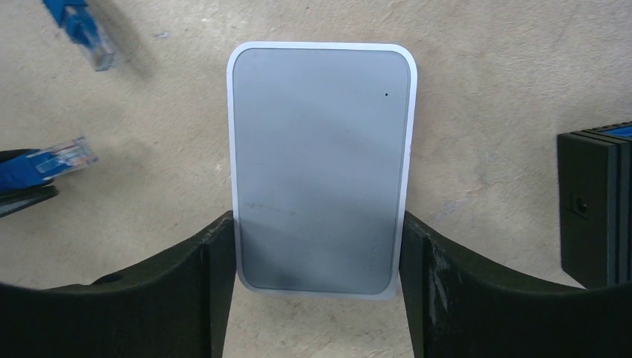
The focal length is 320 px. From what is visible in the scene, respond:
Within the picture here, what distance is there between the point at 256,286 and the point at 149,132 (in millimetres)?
114

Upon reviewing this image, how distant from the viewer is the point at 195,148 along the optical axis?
15.5 centimetres

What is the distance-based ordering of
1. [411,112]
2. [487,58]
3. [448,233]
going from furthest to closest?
[448,233] > [487,58] > [411,112]

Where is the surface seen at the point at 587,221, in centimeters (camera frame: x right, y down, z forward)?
(10.7, 1.5, 12.8)

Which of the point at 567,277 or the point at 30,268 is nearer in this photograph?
the point at 567,277

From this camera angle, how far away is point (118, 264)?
0.178 meters

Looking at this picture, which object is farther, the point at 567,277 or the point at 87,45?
the point at 567,277

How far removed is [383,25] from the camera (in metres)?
0.132

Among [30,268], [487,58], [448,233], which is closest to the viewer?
[487,58]

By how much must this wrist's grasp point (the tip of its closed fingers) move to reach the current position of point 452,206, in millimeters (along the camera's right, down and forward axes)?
(63, -16, 2)

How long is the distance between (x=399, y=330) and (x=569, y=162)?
0.424 ft

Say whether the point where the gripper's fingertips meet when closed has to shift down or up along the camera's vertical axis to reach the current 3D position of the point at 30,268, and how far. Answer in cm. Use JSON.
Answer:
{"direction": "down", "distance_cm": 2.3}

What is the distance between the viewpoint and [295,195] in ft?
0.405

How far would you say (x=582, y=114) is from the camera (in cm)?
13.4

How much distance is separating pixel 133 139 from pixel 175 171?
0.083 ft

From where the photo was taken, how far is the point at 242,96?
115 millimetres

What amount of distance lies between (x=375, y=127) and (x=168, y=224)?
0.120m

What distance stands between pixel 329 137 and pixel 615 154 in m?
0.100

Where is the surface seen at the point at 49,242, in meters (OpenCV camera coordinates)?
(-0.152, 0.033, 0.178)

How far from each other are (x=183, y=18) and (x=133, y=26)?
2.4 centimetres

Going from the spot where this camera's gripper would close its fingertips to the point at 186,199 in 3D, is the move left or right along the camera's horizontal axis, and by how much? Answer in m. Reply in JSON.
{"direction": "left", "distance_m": 0.066}

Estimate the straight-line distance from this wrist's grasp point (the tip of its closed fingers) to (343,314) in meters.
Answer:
0.052

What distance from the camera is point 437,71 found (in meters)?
0.135

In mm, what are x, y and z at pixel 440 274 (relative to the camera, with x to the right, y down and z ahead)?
(32, 24, 87)

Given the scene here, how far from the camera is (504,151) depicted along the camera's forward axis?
142 mm

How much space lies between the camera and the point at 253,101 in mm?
115
